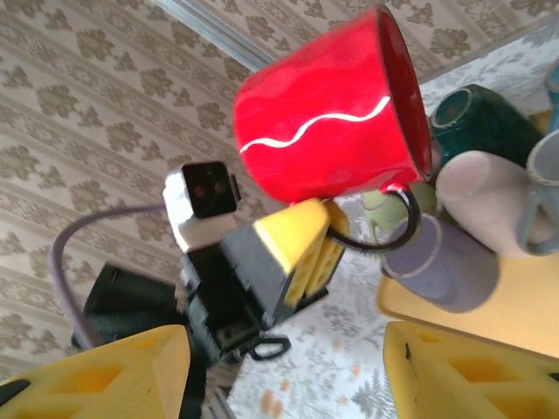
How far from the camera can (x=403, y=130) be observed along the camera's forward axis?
141mm

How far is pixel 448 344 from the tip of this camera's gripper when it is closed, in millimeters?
41

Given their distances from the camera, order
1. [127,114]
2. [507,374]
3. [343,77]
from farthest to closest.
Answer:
1. [127,114]
2. [343,77]
3. [507,374]

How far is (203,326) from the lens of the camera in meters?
0.20

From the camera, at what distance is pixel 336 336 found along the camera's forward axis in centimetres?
51.5

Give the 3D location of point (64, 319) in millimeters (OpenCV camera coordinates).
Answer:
(-422, 214, 653)

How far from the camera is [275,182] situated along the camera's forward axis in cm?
18.2

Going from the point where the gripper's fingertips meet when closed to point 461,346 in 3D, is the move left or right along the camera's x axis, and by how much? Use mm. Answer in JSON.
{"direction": "right", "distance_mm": 38}

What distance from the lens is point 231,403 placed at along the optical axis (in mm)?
685

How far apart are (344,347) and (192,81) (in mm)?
640

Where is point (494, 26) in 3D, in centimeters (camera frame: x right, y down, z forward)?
(33.2, -28.5, 52.5)

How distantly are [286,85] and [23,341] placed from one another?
2.411ft

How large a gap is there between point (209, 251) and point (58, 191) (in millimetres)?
587

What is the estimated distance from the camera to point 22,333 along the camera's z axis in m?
0.62

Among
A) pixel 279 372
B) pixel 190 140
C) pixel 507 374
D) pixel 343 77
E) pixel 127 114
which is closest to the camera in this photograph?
pixel 507 374

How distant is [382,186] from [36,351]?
29.28 inches

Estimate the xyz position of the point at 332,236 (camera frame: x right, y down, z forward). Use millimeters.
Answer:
(28, 15, 188)

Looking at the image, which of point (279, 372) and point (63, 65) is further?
point (63, 65)

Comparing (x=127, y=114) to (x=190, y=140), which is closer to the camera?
(x=127, y=114)

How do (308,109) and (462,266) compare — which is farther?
(462,266)

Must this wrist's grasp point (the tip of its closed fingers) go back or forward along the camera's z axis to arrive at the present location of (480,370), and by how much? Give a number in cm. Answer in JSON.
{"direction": "back", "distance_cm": 2.2}

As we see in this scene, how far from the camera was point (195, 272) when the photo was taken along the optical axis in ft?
0.69

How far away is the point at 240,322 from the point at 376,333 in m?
0.30

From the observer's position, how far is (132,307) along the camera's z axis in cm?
24.7

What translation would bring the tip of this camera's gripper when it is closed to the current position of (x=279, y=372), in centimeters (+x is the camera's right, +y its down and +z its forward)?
(-0.5, 25.1, 50.3)

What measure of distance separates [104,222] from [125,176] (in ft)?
0.34

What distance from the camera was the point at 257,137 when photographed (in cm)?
17.4
